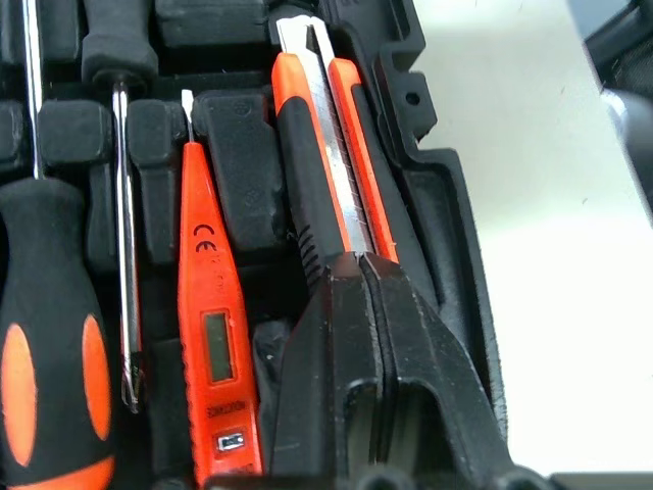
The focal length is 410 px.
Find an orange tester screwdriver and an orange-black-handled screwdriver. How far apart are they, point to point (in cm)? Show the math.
Orange tester screwdriver: at (220, 388), depth ~ 10.0 cm
Orange-black-handled screwdriver: at (55, 397), depth ~ 9.1 cm
Difference in the image plane ~ 3.5 cm
Depth difference = 10.0 - 9.1 = 0.9 cm
Distance = sqrt(difference in the image plane**2 + depth difference**2) = sqrt(3.5**2 + 0.9**2) = 3.6 cm
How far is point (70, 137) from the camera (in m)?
0.109
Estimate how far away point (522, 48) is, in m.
0.176
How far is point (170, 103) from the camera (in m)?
0.118
